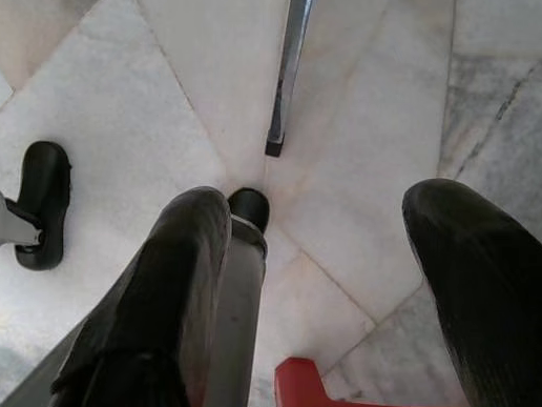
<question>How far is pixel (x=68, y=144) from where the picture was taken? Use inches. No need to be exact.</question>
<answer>24</answer>
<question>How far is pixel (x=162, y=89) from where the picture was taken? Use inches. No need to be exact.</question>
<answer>24</answer>
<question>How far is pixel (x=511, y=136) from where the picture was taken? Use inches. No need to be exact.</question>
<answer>25</answer>
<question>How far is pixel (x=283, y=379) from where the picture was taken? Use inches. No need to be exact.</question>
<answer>25</answer>
